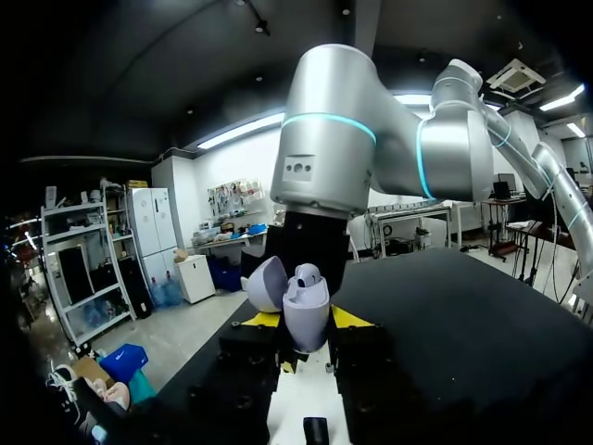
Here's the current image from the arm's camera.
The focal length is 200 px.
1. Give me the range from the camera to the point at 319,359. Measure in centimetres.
The distance from the camera to the point at 319,359 is 24.2 cm.
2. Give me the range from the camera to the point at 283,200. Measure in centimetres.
The distance from the camera to the point at 283,200 is 16.4 cm.
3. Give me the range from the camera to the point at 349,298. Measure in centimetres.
The distance from the camera to the point at 349,298 is 42.8 cm.
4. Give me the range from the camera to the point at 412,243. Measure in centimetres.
The distance from the camera to the point at 412,243 is 261.8 cm.
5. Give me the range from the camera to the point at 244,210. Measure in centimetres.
The distance from the camera to the point at 244,210 is 324.8 cm.
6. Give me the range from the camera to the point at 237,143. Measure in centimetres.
The distance from the camera to the point at 237,143 is 320.3 cm.
